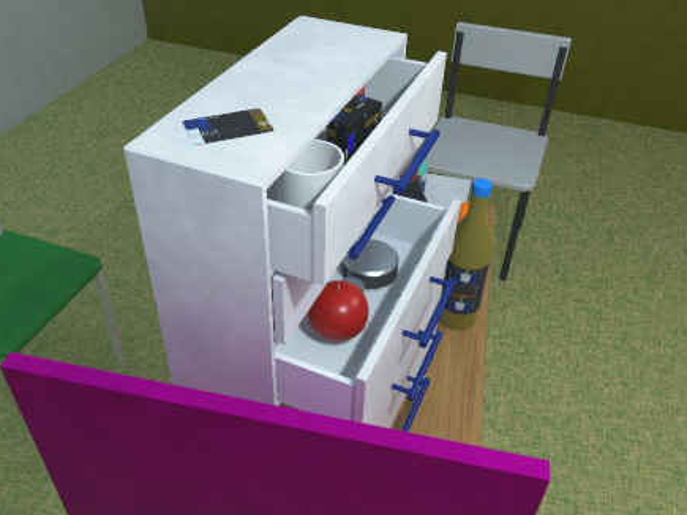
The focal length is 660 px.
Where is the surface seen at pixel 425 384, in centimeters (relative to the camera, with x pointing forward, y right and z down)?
(106.7, 13.1, 20.3)

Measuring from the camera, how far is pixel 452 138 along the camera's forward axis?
2.667 meters

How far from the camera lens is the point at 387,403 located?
0.938 m

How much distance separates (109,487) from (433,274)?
1.671ft

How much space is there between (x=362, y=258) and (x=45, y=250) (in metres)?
1.443

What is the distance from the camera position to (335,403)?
78.2 cm

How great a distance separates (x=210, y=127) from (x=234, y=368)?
0.964 feet

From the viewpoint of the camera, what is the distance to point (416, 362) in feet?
3.686

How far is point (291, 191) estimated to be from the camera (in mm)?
690

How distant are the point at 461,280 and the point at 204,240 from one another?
606mm

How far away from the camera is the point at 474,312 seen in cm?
123.2

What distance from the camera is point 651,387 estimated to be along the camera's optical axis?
2315 mm

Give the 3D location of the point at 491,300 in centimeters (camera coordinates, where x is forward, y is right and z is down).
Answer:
(262.1, 57.9, 16.9)

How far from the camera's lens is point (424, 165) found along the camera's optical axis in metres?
1.516

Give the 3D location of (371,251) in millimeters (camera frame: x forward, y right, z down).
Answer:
(1002, 43, -8)

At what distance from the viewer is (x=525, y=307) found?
2600 mm

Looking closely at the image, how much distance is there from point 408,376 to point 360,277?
212mm

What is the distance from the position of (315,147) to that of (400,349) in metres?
0.304
